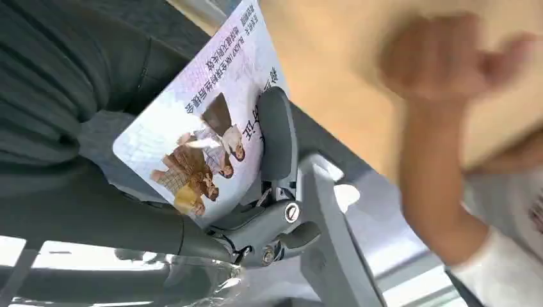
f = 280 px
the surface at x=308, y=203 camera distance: 139 centimeters
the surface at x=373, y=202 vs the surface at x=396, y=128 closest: The surface at x=396, y=128
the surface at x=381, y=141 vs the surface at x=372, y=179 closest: The surface at x=381, y=141
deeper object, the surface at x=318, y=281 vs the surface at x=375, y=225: The surface at x=375, y=225
